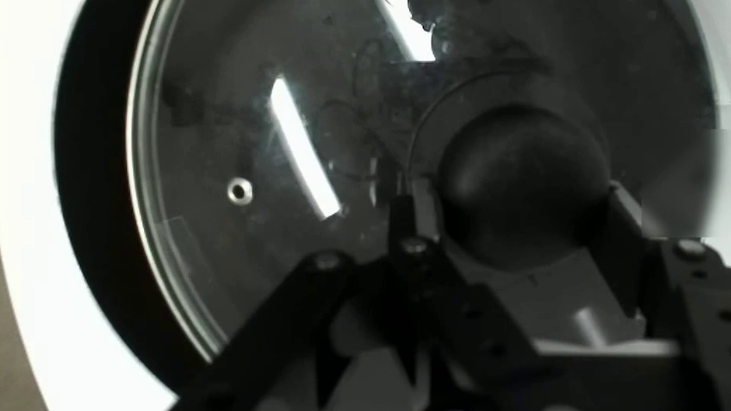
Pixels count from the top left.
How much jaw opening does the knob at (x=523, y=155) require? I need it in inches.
1.7
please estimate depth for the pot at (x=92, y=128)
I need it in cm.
21.8
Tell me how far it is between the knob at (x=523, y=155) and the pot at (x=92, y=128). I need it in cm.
16.4
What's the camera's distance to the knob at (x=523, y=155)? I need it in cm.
15.6
